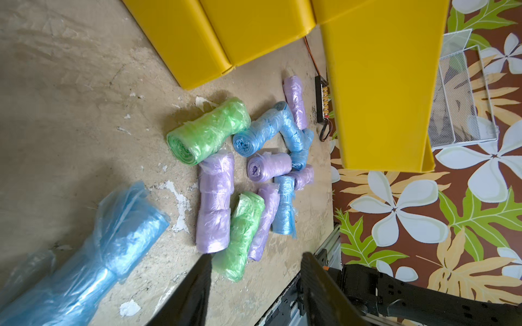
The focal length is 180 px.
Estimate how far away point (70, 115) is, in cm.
13.2
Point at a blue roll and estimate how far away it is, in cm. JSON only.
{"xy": [283, 224], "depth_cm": 32.4}
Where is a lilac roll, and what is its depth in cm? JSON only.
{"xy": [267, 191], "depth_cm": 28.7}
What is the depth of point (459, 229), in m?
0.536
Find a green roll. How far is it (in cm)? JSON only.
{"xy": [196, 139], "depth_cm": 17.6}
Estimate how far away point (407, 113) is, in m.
0.125
